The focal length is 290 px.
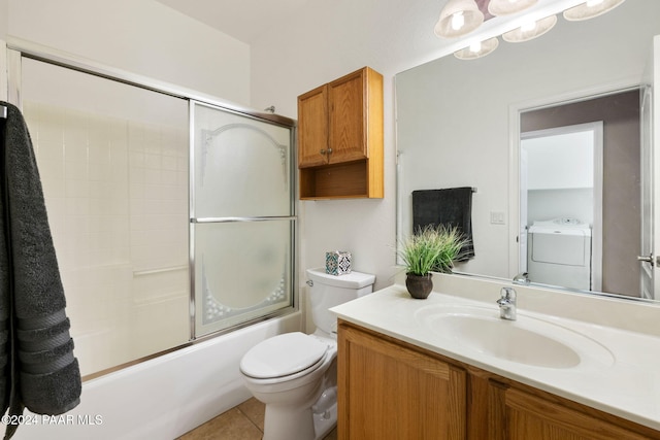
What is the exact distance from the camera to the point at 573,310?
1061 millimetres

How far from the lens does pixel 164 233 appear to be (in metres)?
2.21

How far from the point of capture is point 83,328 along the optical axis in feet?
6.13

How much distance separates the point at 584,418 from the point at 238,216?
1.68 meters

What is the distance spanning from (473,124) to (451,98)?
0.18 meters

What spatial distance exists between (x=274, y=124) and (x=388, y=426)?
71.1 inches

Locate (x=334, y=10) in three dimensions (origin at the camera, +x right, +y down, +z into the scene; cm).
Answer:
(3, -138, 190)

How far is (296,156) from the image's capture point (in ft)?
6.94

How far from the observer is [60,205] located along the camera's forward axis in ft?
5.89

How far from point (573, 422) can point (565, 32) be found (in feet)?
4.24

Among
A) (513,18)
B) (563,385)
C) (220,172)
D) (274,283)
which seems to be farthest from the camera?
(274,283)

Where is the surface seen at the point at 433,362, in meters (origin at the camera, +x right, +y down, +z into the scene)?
(0.31, 0.43, 0.86)

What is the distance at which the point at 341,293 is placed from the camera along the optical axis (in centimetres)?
164

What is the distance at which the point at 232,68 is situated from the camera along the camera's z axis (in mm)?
2525

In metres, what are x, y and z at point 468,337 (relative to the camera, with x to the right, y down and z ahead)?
(0.54, 0.46, 1.12)

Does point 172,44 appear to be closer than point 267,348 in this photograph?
No

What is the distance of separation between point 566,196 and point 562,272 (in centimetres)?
30

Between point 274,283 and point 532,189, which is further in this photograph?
point 274,283

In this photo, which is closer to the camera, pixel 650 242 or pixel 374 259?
pixel 650 242

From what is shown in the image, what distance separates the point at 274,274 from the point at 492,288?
136 centimetres

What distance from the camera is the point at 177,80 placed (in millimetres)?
2215

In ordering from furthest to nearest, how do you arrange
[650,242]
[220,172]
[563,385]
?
[220,172]
[650,242]
[563,385]

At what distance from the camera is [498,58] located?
4.09 ft
